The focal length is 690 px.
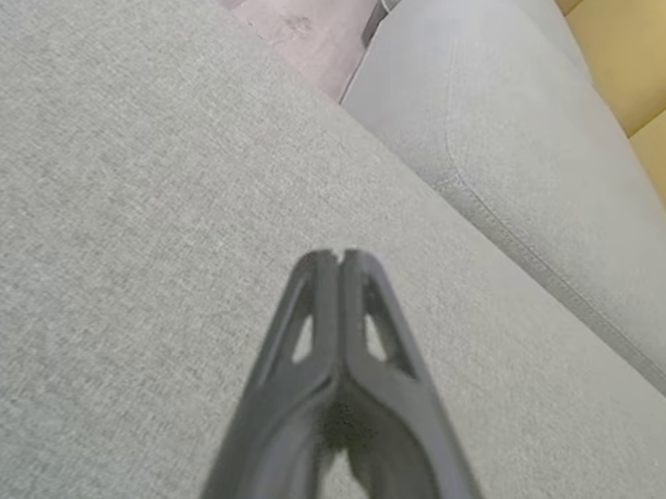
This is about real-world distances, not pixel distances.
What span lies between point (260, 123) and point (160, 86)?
0.180 ft

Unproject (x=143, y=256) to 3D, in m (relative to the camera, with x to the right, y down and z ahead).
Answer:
(-0.058, 0.002, 0.214)

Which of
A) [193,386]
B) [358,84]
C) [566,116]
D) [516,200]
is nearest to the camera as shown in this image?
[193,386]

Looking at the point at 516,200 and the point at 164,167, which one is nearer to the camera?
the point at 164,167

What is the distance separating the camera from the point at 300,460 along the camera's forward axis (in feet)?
0.233

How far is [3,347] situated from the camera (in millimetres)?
167

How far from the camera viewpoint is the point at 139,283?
0.678 feet

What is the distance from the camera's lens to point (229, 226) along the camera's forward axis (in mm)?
251

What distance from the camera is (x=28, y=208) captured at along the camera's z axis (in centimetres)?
19.6

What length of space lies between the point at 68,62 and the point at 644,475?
0.334 meters

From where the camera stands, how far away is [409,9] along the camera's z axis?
1.321m

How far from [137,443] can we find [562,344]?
293 mm

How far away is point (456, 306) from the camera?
0.334 m

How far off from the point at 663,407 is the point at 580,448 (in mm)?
203

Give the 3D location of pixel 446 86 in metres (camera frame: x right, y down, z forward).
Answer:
(0.130, -0.188, 0.789)

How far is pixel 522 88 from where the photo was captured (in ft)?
2.981

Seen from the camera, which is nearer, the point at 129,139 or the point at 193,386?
the point at 193,386

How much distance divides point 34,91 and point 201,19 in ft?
0.520

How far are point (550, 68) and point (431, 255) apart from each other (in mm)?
908

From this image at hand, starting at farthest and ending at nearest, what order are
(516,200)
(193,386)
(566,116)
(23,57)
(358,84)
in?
(358,84)
(566,116)
(516,200)
(23,57)
(193,386)

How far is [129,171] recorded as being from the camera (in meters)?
0.233

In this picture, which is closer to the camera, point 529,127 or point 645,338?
point 645,338

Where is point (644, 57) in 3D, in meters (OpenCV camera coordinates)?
(0.836, -0.519, 1.828)
